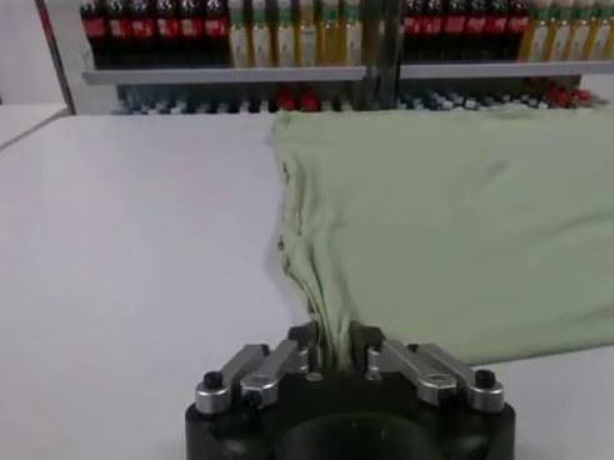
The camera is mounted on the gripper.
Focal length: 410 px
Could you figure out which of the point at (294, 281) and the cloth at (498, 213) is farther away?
cloth at (498, 213)
